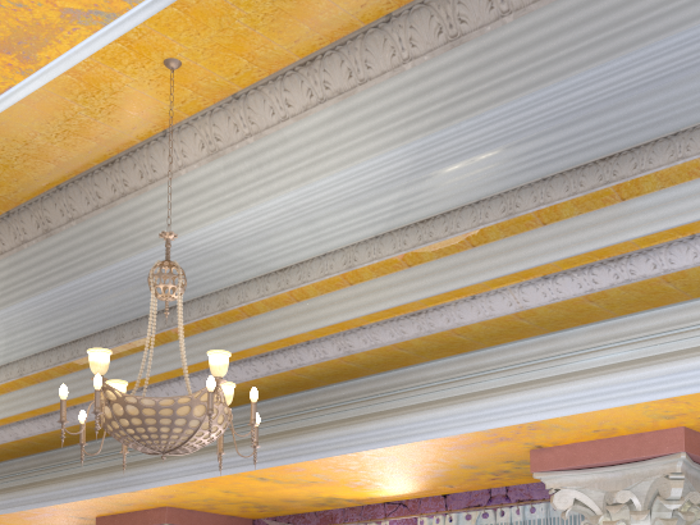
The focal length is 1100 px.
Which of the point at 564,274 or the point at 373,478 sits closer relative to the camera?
the point at 564,274

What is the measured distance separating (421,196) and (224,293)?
1.67 metres

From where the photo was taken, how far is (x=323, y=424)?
7.43 metres

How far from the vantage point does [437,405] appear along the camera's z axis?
6.76 m

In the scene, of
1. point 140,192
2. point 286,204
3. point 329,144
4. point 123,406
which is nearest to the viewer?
point 123,406

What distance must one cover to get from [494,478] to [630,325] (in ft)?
7.12

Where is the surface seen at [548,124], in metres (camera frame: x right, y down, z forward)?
(0.95, -0.63, 5.67)

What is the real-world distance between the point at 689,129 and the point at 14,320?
17.2 ft

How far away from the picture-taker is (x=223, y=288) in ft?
23.9

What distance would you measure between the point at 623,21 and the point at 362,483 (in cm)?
426

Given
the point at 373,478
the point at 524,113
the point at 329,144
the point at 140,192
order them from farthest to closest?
the point at 373,478 → the point at 140,192 → the point at 329,144 → the point at 524,113

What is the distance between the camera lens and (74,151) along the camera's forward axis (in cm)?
705

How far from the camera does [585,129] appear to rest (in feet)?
18.4

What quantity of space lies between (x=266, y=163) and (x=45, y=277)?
2268 millimetres

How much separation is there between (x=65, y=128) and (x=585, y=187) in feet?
10.0

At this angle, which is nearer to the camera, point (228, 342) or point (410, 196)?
point (410, 196)

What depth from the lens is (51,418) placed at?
352 inches

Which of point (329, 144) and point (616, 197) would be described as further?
point (329, 144)

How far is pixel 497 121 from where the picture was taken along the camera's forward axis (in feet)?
18.7

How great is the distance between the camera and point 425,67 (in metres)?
5.72

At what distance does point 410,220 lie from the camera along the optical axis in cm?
635

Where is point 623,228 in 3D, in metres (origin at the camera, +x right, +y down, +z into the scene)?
(1.34, -0.15, 5.61)

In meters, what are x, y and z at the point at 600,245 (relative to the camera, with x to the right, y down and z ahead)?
(1.24, -0.07, 5.68)
